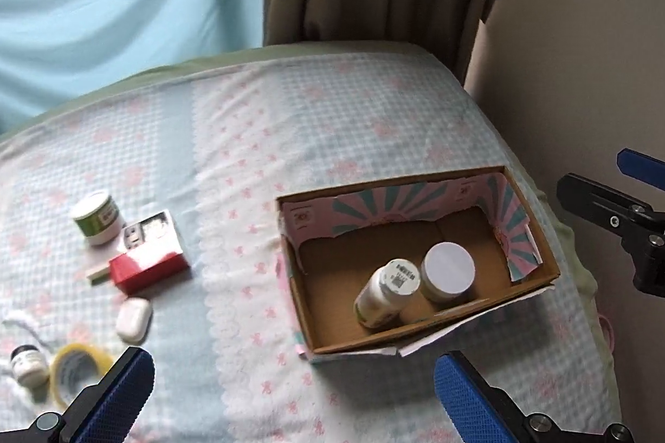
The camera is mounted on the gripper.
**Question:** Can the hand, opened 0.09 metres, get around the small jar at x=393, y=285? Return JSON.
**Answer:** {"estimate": true}

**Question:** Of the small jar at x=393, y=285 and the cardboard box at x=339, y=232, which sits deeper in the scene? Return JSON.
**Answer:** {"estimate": "cardboard box"}

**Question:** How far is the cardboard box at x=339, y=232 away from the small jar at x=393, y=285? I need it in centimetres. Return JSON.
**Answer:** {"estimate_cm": 14.5}

